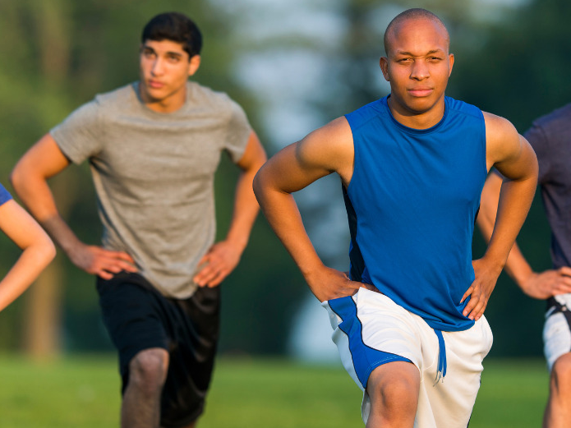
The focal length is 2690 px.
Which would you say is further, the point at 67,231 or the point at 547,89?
the point at 547,89

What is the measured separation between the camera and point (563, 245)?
1523 centimetres

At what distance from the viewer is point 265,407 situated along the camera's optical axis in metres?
37.4

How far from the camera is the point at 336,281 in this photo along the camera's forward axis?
11.9 m

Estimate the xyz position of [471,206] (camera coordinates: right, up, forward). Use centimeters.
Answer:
(81, 3, 1179)

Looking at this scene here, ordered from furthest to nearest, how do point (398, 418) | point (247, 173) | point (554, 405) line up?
point (247, 173) → point (554, 405) → point (398, 418)

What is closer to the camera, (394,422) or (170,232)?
(394,422)

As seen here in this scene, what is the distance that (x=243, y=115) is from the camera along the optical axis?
17.3 meters

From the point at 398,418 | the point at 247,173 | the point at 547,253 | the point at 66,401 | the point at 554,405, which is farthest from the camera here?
the point at 547,253

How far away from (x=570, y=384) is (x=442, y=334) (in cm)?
301

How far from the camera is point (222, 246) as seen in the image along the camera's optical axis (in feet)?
54.9

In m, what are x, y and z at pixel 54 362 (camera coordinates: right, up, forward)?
(-5.87, -3.78, 68.63)

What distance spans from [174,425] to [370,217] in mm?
5505

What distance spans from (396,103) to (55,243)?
17.8 ft

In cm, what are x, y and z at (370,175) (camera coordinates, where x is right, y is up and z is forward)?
(36, 17, 1159)

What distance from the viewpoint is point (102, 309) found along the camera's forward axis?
16228mm

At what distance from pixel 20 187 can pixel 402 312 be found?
5.23m

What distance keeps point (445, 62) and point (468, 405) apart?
1693mm

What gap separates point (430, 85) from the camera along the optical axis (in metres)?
11.4

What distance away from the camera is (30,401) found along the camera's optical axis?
35.9m

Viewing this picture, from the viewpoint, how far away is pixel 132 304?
16.0 metres

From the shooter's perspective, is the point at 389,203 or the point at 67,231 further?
the point at 67,231

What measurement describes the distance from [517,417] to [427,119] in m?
22.5
